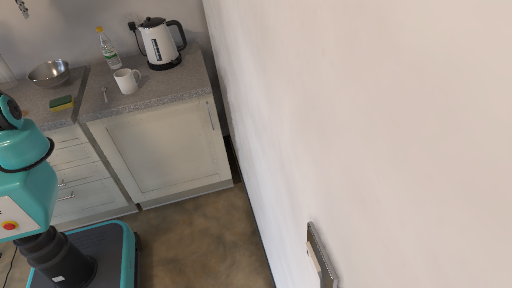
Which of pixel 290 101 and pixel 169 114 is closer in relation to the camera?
pixel 290 101

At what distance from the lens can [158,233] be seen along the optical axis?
1897 millimetres

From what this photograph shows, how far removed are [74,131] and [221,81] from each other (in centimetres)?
78.0

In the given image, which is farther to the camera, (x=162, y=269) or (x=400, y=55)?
(x=162, y=269)

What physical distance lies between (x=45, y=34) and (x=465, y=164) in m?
1.961

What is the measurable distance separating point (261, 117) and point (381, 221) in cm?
46.6

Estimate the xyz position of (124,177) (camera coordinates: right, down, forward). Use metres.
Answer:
(-0.719, 0.183, 1.730)

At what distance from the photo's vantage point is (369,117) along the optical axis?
215 mm

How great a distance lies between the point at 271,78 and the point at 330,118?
0.220 meters

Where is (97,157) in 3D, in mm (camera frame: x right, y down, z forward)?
(-801, 68, 1599)

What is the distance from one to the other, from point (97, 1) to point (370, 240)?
1766 millimetres

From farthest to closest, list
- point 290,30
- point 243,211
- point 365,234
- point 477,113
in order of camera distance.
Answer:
point 243,211 > point 290,30 > point 365,234 > point 477,113

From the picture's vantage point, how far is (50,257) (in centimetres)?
127.7

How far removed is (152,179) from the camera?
1.803m

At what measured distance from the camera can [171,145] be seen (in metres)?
1.678

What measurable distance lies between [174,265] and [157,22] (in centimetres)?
126.8

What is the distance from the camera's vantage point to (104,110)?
1407 mm

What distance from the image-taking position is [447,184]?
15.5cm

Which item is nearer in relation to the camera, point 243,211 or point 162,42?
point 162,42

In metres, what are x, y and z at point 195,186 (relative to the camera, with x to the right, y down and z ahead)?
(-0.367, 0.258, 1.919)

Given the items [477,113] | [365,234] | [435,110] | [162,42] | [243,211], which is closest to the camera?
[477,113]

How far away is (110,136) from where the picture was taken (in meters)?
1.538

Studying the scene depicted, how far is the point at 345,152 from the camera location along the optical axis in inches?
10.69
